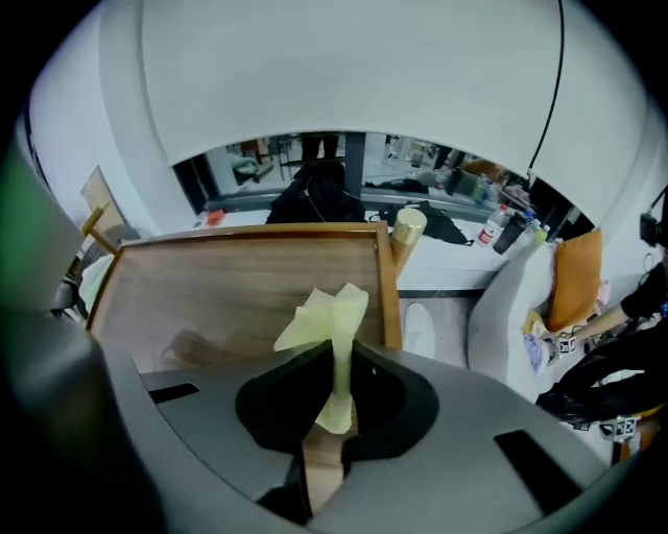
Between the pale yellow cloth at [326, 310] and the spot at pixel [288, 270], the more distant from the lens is the spot at pixel [288, 270].
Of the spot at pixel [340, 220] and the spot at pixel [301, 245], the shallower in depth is the spot at pixel [301, 245].
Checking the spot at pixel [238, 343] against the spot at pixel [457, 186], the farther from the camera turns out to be the spot at pixel [457, 186].
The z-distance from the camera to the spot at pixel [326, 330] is 4.8 inches.
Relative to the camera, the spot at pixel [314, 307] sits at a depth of 5.3 inches.
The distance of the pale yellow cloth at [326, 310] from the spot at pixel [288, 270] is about 2.1 inches.
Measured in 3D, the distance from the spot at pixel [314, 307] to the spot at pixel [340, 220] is 20.7 inches.
